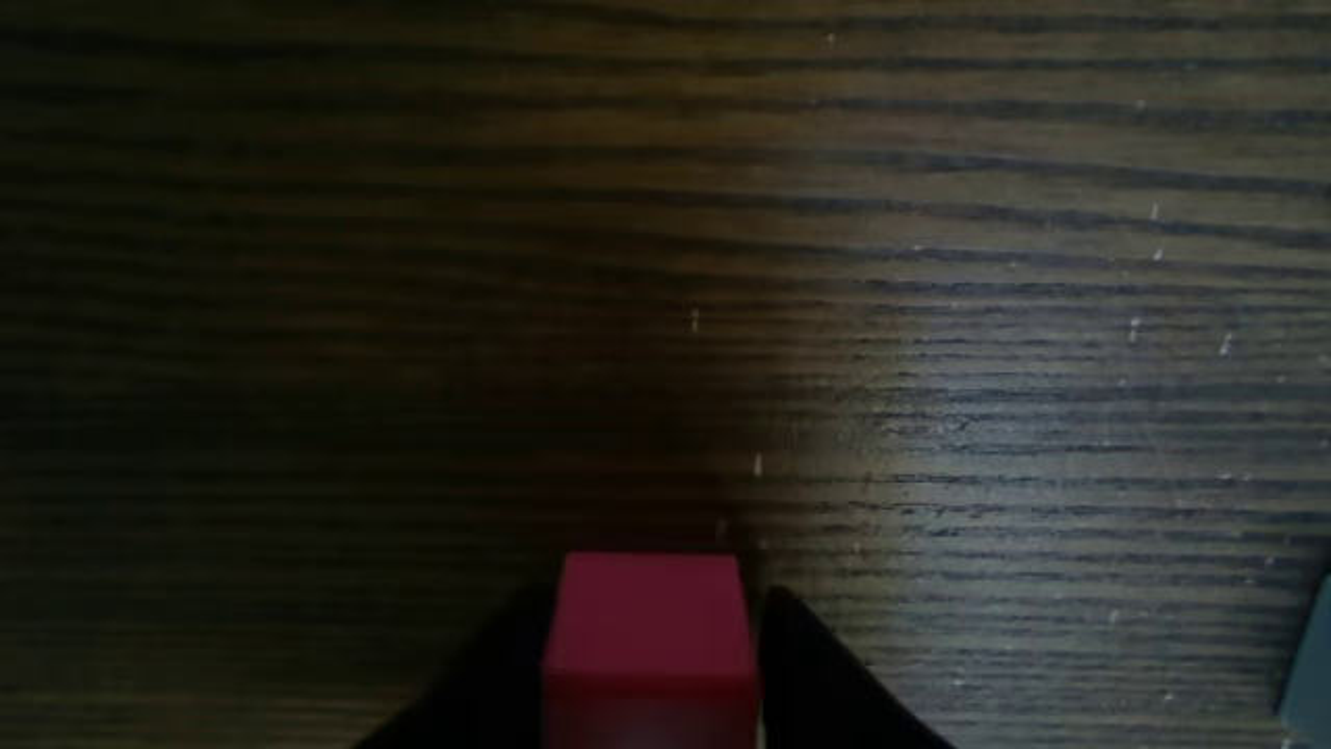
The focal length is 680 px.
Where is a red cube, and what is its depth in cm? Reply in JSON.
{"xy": [649, 675], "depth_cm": 7.7}
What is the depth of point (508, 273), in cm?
9.3
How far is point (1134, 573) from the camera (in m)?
0.101
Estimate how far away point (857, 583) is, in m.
0.103
